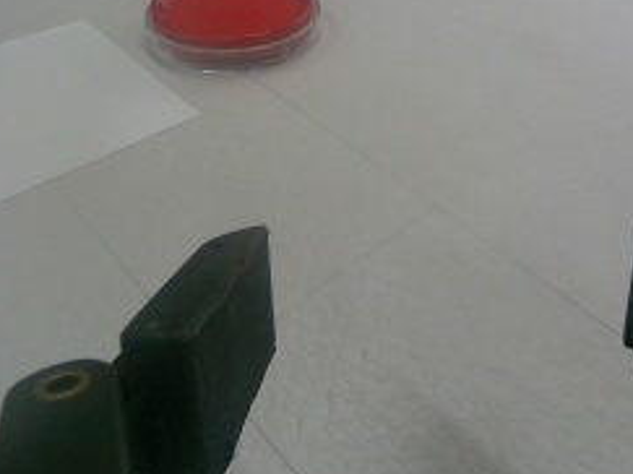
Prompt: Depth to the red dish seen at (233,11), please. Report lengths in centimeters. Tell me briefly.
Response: Measured from the camera, the red dish seen at (233,11) is 27.1 cm away.

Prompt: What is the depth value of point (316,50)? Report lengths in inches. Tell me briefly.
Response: In camera coordinates, point (316,50) has a depth of 10.6 in.

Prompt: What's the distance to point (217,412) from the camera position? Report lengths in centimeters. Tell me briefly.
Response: The range from the camera to point (217,412) is 7.6 cm.

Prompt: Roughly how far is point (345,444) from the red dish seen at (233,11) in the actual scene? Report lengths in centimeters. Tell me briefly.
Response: Measured in 3D, the distance from point (345,444) to the red dish seen at (233,11) is 20.9 cm.

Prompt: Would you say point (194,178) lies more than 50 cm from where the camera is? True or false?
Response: False.

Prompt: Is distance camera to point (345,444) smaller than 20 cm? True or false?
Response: True.

